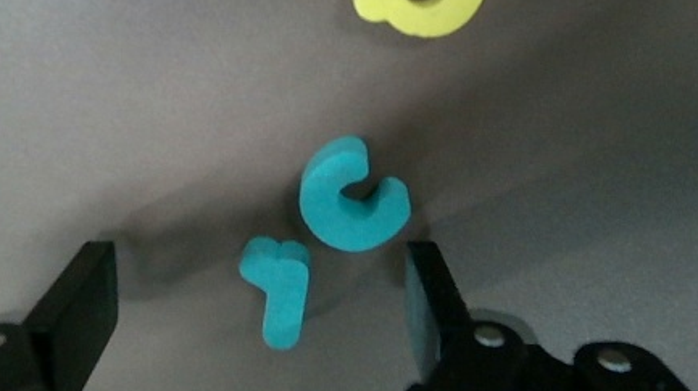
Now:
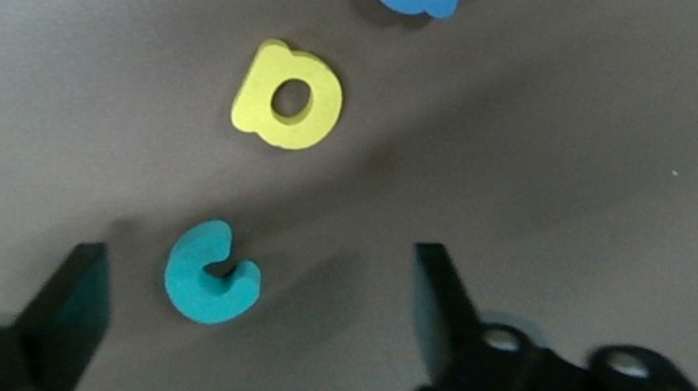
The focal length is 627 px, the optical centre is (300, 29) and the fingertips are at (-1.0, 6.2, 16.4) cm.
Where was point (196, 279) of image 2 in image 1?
[335, 203]
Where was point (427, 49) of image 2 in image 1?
out of view
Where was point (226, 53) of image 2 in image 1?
out of view
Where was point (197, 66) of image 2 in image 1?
out of view
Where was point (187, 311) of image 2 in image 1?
[328, 239]
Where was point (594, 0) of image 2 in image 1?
out of view
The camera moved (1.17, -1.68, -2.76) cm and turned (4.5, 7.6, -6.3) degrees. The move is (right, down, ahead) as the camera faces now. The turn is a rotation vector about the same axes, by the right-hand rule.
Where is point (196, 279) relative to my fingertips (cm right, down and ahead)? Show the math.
Same point in image 1: (335, 203)
Lens distortion: small
Without the rotation = (335, 203) rotated by (-4.5, -7.6, 6.3) degrees = (229, 256)
Parallax in x = 229 − 196 = 33 px
Pixels from centre = 229 − 300 = -71 px
Depth = (focal length × move right − pixels from centre × move ahead) / parallax = (627 × 1.17 − (-71) × (-2.76)) / 33 = (733.59 − 195.96) / 33 = 537.63 / 33 = 16.3 cm
Right of the camera = (x − centre x) × depth / focal length = (196 − 300) × 16.3 / 627 = -2.7 cm
Down from the camera = (y − centre y) × depth / focal length = (279 − 29) × 16.3 / 627 = 6.5 cm
Offset = (right, down, depth) − fingertips = (-2.7, 6.5, 16.3) − (-1.0, 6.2, 16.4) = (-1.7, 0.3, -0.1) cm
Is that point where the fingertips would close? yes
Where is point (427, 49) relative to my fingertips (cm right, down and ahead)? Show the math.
Same point in image 1: out of view, so can't triangulate
Depth by eye ≈ 16.7 cm
Right of the camera = (x − centre x) × depth / focal length = (427 − 300) × 16.7 / 627 = 3.4 cm
Down from the camera = (y − centre y) × depth / focal length = (49 − 29) × 16.7 / 627 = 0.5 cm
Offset = (right, down, depth) − fingertips = (3.4, 0.5, 16.7) − (-1.0, 6.2, 16.4) = (4.4, -5.7, 0.3) cm
Is that point where the fingertips would close? no
